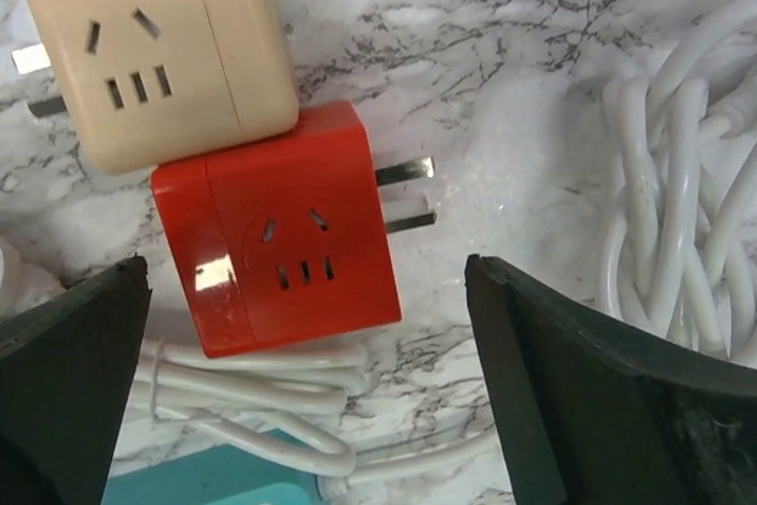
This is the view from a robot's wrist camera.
Suppose the picture is rotated 270 degrees clockwise. Is the long teal power strip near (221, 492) then in the bottom or top half? -> bottom
In pixel coordinates where y counts downward from the top row, which of the long teal power strip or the plug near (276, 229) has the larger y value? -> the long teal power strip
Splitting the image down the middle and listing items per half, on which half's list, left or right, does the long teal power strip appear? -> left
